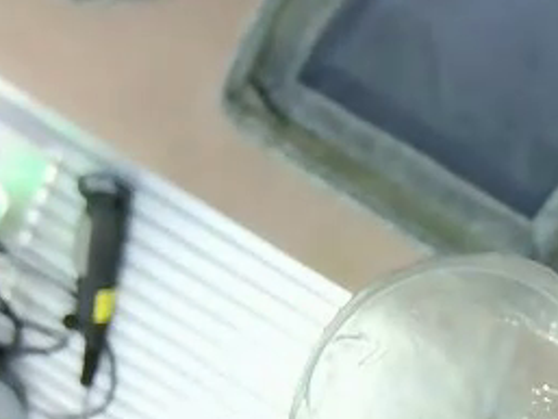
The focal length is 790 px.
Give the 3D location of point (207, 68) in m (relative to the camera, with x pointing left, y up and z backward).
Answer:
(0.056, 0.108, -0.605)

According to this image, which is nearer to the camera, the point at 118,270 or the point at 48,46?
the point at 48,46

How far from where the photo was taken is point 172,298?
0.87 metres

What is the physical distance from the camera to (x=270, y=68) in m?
0.57

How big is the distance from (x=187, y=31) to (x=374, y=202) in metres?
0.20

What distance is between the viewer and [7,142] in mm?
841

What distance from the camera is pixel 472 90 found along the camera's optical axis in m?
0.56

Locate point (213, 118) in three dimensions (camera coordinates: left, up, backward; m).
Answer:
(0.052, 0.071, -0.618)

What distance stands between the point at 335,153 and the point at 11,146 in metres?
0.42

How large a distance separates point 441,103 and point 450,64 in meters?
0.03

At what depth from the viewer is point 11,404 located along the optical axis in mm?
973

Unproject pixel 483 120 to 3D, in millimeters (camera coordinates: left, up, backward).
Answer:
(-145, 66, -560)

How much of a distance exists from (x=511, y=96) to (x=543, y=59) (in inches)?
1.41

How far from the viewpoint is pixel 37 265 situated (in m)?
0.87

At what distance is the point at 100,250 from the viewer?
2.730ft

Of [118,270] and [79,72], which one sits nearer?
[79,72]

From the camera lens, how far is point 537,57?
53.2 cm

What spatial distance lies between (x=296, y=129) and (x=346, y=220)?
0.09m

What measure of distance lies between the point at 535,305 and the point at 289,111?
490mm

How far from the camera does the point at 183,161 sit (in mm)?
639
